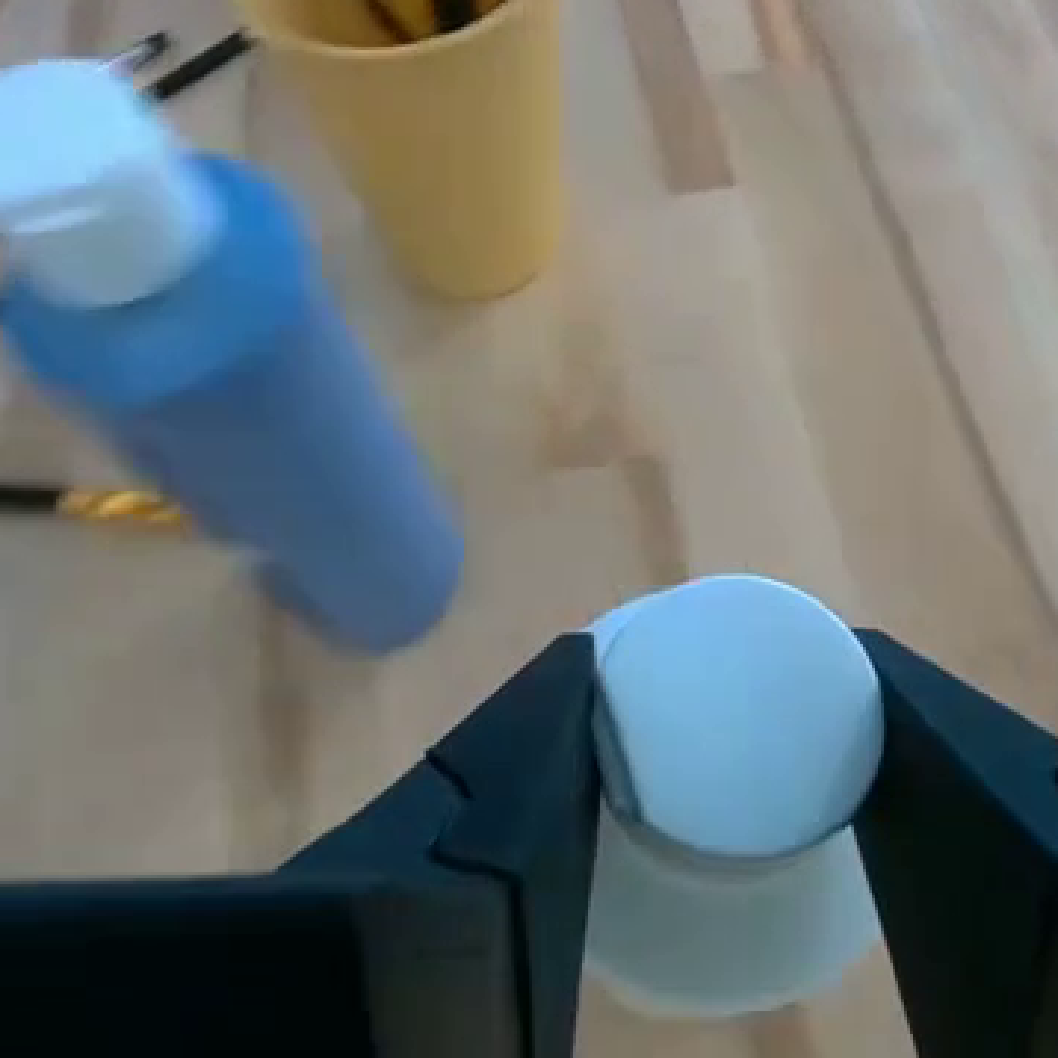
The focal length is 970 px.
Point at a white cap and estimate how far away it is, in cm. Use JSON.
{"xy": [57, 158], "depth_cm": 12.6}
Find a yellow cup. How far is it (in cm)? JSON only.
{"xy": [438, 107], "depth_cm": 23.1}
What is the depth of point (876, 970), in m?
0.229
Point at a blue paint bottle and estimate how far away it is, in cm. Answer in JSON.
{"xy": [169, 323], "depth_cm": 14.3}
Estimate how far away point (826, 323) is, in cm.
30.5
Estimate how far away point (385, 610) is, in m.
0.241
